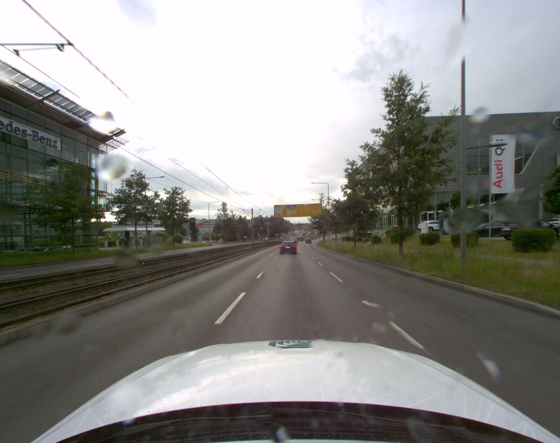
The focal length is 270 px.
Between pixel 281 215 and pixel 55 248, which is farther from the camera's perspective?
pixel 281 215

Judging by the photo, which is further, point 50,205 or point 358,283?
point 50,205

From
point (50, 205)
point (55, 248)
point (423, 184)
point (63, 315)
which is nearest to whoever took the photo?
point (63, 315)

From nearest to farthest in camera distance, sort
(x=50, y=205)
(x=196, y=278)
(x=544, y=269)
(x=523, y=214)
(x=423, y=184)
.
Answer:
(x=544, y=269) < (x=196, y=278) < (x=423, y=184) < (x=50, y=205) < (x=523, y=214)

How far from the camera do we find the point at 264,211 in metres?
56.7

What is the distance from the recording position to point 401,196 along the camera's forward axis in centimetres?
1442

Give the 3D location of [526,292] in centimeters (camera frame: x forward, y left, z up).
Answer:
(617, -595, -168)

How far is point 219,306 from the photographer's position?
618cm

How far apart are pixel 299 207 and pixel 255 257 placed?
34.3 m

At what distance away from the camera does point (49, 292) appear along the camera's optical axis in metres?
8.65

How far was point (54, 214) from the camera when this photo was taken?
87.6 ft

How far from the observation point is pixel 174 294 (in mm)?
7710

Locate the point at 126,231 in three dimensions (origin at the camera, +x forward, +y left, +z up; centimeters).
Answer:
(5807, 3274, -227)

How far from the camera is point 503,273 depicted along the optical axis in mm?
7912

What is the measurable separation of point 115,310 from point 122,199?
35542mm

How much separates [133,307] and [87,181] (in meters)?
27.8

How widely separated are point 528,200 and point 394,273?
49.9 m

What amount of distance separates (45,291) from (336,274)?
10.5m

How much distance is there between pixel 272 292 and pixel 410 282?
4946mm

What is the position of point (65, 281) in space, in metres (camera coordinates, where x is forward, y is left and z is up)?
(10.72, 8.52, -2.39)

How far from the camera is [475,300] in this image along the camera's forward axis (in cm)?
626

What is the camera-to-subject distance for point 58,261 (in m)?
24.6

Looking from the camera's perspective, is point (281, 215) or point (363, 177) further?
point (281, 215)
